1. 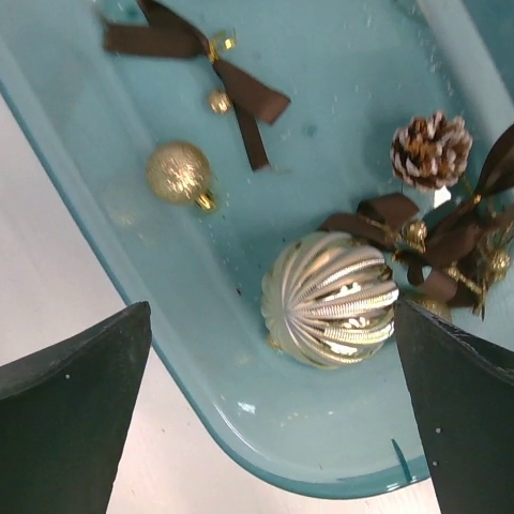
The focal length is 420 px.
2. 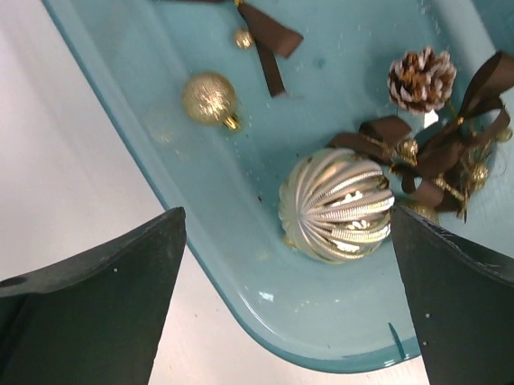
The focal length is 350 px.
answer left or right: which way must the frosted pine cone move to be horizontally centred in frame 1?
Left
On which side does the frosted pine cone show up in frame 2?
Right
